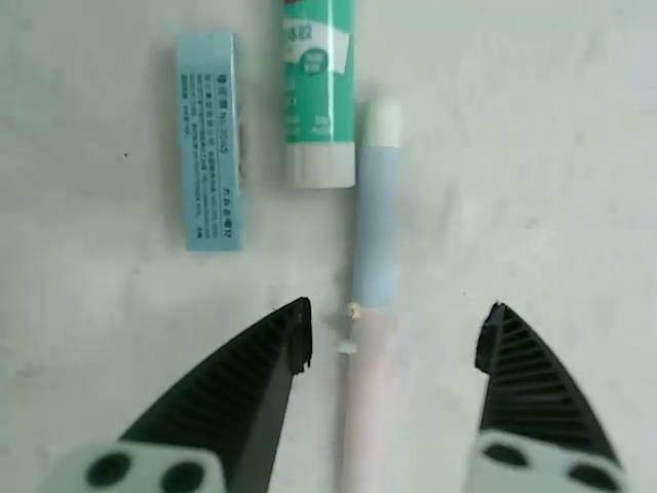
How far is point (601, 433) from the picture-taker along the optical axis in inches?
3.23

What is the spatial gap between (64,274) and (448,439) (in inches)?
6.96

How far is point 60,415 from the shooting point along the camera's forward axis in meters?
0.193

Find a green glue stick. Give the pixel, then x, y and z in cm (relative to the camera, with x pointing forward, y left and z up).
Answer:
[319,92], at (15.1, 0.6, 5.0)

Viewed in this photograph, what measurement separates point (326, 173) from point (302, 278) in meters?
0.048

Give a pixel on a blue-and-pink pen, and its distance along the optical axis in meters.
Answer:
[375, 258], 0.180 meters

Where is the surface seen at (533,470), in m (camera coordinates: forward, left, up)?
(0.073, -0.031, -0.035)

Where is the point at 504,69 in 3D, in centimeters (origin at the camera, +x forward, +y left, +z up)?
(17.7, -6.3, 6.8)

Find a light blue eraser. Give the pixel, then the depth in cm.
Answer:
(210, 154), 15.8 cm

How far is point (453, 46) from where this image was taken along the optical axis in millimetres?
173

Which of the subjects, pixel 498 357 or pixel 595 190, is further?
pixel 595 190

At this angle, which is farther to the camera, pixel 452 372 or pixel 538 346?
pixel 452 372

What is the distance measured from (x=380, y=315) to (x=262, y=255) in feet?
0.175

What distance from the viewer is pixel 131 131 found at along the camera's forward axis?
0.558ft

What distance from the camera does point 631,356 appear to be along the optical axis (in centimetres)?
21.0

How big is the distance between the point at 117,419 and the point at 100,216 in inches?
3.39

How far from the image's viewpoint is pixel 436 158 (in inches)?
7.12

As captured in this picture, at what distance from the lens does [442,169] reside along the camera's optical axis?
0.182m

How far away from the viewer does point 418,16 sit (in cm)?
17.0
